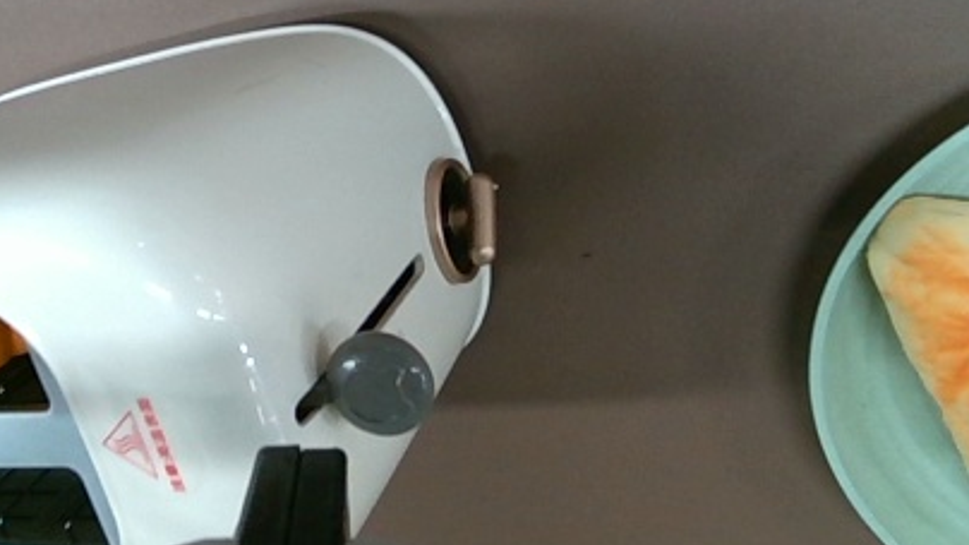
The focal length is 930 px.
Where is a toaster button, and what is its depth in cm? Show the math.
Location: (380, 380)
Edge pixels: (327, 372), (432, 394)
Apparent span = sqrt((432 - 327)^2 + (394 - 372)^2) = 107 px
Physical span ≈ 2.3 cm
Depth = focal length * physical span / apparent span = 930 * 2.3 / 107 = 20.0 cm
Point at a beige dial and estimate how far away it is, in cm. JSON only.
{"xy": [466, 214], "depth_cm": 28.6}
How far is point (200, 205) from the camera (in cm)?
20.4
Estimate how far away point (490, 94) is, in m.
0.315
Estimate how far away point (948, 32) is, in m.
0.258
